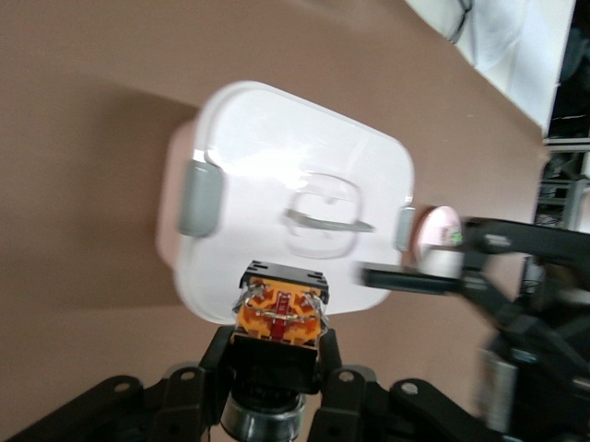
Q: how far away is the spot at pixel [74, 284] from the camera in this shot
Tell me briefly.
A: Estimated at 39.4 cm.
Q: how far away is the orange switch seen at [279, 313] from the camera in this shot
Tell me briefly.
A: Estimated at 13.8 cm.
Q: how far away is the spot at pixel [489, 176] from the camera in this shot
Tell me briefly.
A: Estimated at 102.6 cm.
